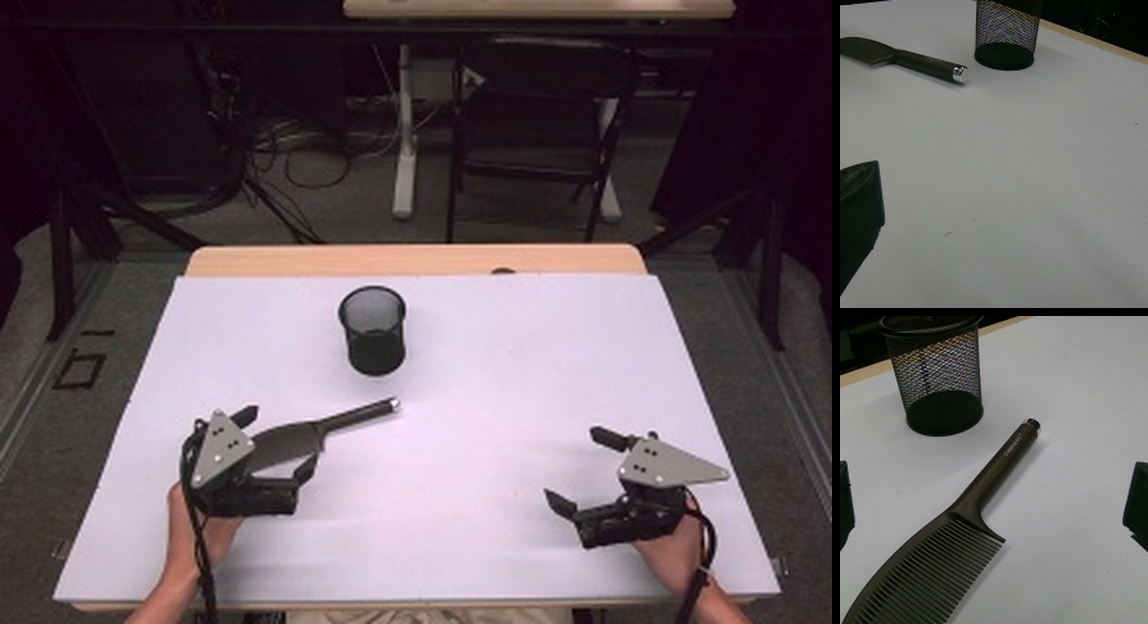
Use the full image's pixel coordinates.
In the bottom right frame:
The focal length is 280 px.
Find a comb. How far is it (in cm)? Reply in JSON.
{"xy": [954, 552], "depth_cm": 16.9}
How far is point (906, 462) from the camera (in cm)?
24.5
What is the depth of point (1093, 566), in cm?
16.3
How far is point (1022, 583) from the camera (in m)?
0.159
